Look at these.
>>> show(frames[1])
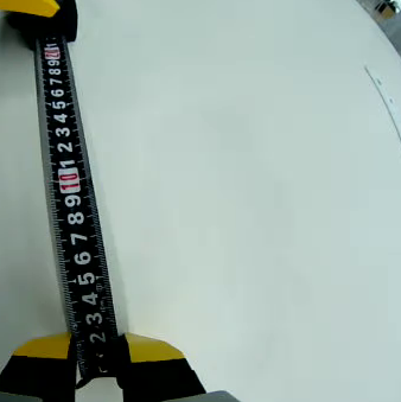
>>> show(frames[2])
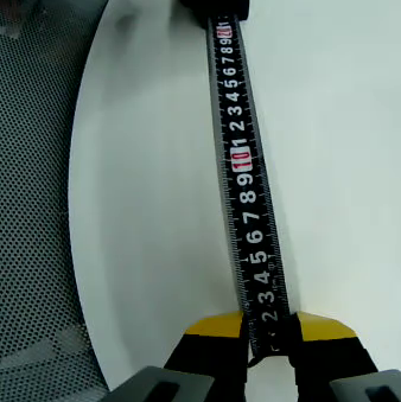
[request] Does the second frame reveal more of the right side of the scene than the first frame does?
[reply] no
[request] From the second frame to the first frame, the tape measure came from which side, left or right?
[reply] right
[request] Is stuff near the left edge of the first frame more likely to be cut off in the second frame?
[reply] no
